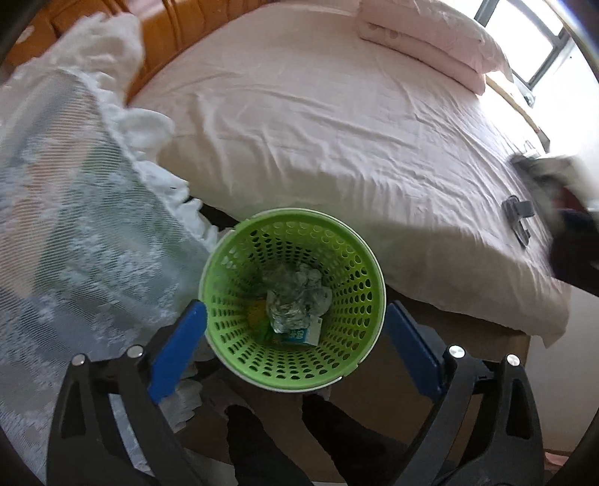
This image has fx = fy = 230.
In camera coordinates, the spot at (327, 428) has a depth of 46cm.
As the crow flies, the spot at (391, 418) to the spot at (324, 56) is 140cm.
The z-distance from the camera to the spot at (111, 197) is 16cm.
The Euclidean distance from the spot at (188, 120) to the spot at (327, 428) measures 84cm.
The straight-line distance between the spot at (242, 274) and the spot at (422, 157) is 47cm.
The estimated depth of the spot at (391, 418) from the camera is 70cm.
